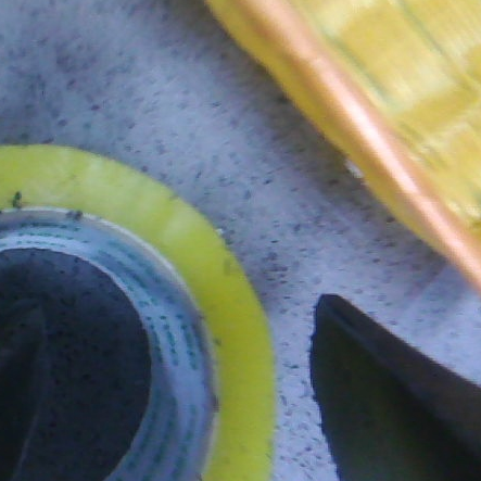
> Before grasping the yellow basket at (401, 61), what lateral and vertical alignment move is needed?
right: 8.9 centimeters; up: 5.2 centimeters
> How far forward of the tool tip is the yellow basket at (401, 61), along the tool axis?
roughly 12.0 centimeters
